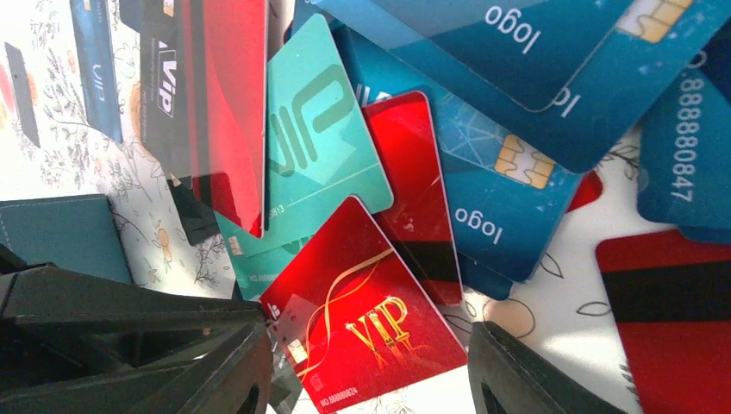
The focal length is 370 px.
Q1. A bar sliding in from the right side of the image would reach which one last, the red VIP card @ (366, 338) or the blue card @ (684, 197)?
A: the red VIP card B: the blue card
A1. A

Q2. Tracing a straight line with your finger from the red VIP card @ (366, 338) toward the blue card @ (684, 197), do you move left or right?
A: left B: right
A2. B

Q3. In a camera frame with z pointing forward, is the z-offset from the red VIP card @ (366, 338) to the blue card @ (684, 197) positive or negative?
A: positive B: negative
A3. B

